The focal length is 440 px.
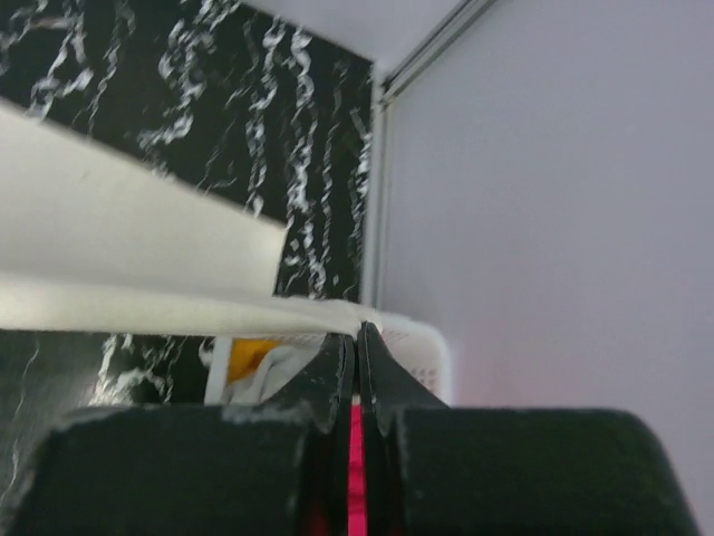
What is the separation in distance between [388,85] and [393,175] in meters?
0.156

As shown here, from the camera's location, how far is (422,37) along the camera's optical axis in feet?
2.031

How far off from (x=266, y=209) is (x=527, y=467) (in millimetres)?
534

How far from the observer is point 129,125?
48.2 centimetres

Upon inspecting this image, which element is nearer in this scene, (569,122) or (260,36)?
(569,122)

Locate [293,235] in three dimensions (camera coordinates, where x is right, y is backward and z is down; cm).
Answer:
(-8.5, -55.2, -4.8)

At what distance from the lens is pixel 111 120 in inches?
18.66

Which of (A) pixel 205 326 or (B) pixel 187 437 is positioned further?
(A) pixel 205 326

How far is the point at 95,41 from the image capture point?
480 mm

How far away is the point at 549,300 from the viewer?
39.8cm

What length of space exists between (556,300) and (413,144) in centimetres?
34.2

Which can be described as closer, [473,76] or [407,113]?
[473,76]

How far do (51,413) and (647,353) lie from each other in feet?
1.676

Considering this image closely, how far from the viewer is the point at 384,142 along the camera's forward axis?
0.658m

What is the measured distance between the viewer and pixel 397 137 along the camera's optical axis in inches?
26.67

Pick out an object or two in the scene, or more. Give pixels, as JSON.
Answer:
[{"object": "cream cloth", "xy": [111, 223]}]

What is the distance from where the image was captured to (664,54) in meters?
0.336

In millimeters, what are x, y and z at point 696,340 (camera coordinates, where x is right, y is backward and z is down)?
(225, -290, 45)
